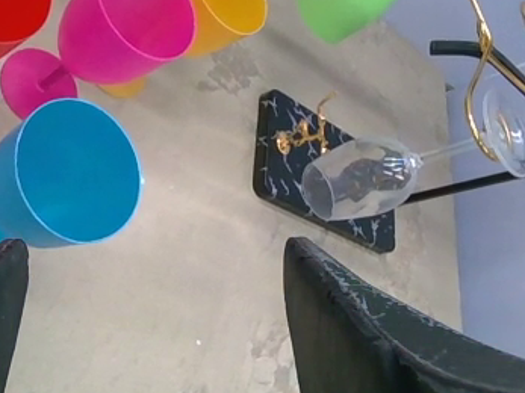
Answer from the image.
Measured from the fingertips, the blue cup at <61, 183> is 0.27 m away.
